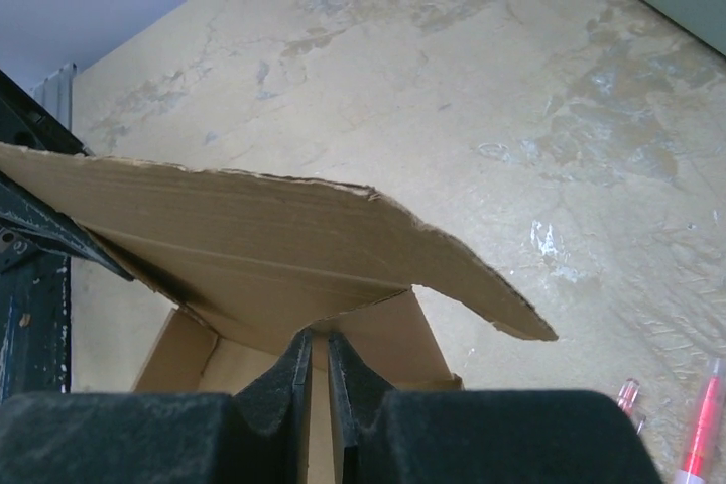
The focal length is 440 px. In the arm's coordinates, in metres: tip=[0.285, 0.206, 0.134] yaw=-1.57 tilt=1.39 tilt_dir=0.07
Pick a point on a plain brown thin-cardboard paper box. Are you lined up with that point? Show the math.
Plain brown thin-cardboard paper box: at (277, 254)
Spot straight below the gripper: (402, 402)
Error right in the picture ≈ -0.004 m
Error up in the picture ≈ 0.015 m
Picture right, in the arm's axes = (cos(yaw), sin(yaw)) = (cos(-1.57), sin(-1.57)) = (0.001, -1.000)
Picture up, in the arm's axes = (-sin(yaw), cos(yaw)) = (1.000, 0.001)
Move = error right × picture right + error up × picture up = -0.004 × (0.001, -1.000) + 0.015 × (1.000, 0.001) = (0.015, 0.004) m
New position = tip + move = (0.285, 0.206) + (0.015, 0.004) = (0.300, 0.210) m
Distance to move = √(0.015² + 0.004²) = 0.016 m
Lined up (within 0.02 m)? 0.016 < 0.02, so yes
